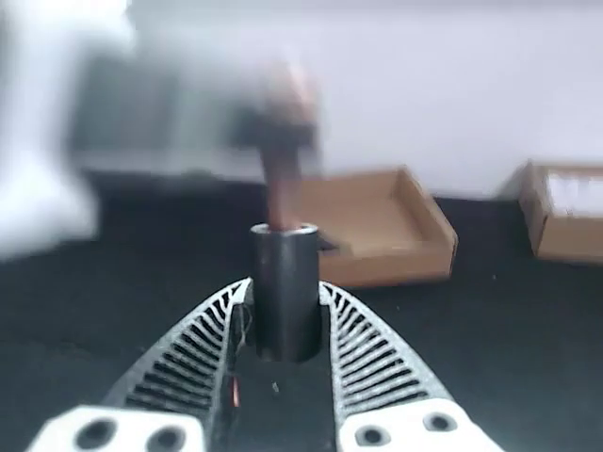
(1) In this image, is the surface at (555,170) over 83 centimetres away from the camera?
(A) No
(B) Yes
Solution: (A)
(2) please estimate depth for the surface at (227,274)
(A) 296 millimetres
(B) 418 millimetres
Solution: (B)
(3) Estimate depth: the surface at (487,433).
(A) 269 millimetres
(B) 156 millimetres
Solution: (A)
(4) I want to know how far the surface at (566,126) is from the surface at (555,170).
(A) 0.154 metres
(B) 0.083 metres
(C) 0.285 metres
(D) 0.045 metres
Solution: (D)
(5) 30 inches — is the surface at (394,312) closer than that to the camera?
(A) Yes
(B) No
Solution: (A)
